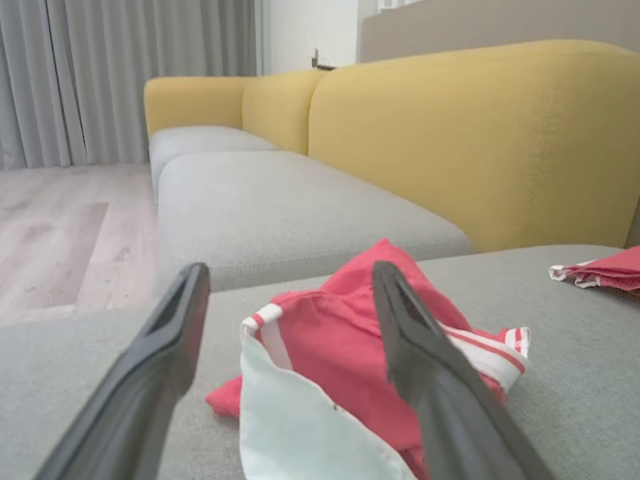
For this image, determine the depth of the curtains located at (x=41, y=37). (in cm) Answer: 289.4
depth from camera for point (x=631, y=301)
(in cm) Answer: 44.1
quick check: point (x=602, y=266) or point (x=371, y=93) closer to cam? Answer: point (x=602, y=266)
whats closer to the camera point (x=42, y=67) or point (x=31, y=395) Answer: point (x=31, y=395)
Check whether the distance from the camera to point (x=282, y=469) is below 8 cm. Answer: No.
Let me know the depth of point (x=65, y=96). (in cm) Answer: 306.7
How far is it from point (x=371, y=93) over to the curtains located at (x=41, y=37), in cm? Answer: 298.4
